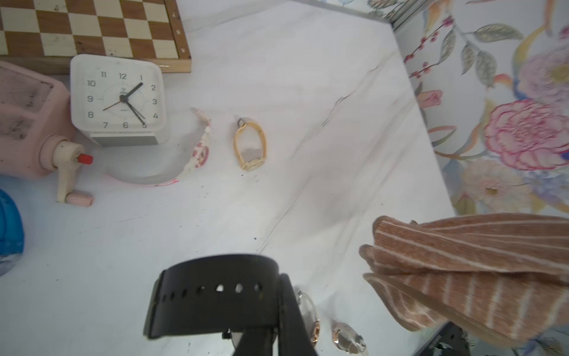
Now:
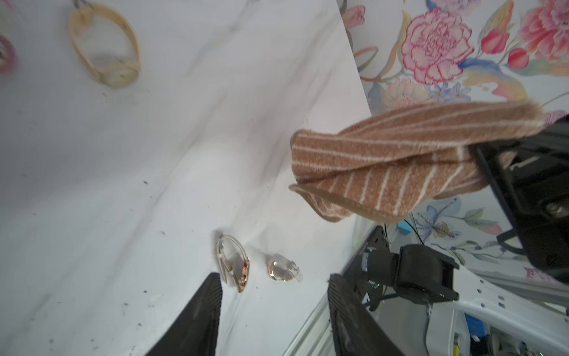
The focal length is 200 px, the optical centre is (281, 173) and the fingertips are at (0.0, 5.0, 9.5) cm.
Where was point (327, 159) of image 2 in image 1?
[420, 253]
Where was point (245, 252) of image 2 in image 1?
[316, 313]
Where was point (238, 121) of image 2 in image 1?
[320, 195]
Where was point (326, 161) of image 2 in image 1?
[418, 255]
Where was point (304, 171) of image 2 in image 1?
[387, 259]
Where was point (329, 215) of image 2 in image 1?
[407, 320]
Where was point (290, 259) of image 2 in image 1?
[358, 333]
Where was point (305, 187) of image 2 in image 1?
[387, 279]
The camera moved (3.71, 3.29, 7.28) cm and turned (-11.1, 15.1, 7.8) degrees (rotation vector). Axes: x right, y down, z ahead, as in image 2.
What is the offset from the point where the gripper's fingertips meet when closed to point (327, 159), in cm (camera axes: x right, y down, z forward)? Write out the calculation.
Same point in image 1: (420, 253)
Lens distortion: small, but non-square pixels can throw off triangulation
Depth: about 15.8 cm
Right of the camera = (x - centre x) * depth / focal length = (327 - 281) * 15.8 / 200 = 3.6 cm
Down from the camera = (y - centre y) * depth / focal length = (159 - 173) * 15.8 / 200 = -1.1 cm
Offset = (right, down, depth) - fingertips = (3.6, -1.1, 15.8) - (0.0, 5.0, 9.5) = (3.6, -6.1, 6.3) cm
Is that point where the fingertips would close? no
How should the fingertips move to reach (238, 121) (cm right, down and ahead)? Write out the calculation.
Same point in image 1: (320, 195)
Lens distortion: small, but non-square pixels can throw off triangulation
Depth: about 28.6 cm
Right of the camera: about -6.2 cm
Down from the camera: about -7.1 cm
Offset = (right, down, depth) - fingertips = (-6.2, -7.1, 28.6) - (0.0, 5.0, 9.5) = (-6.2, -12.1, 19.1) cm
Is that point where the fingertips would close? no
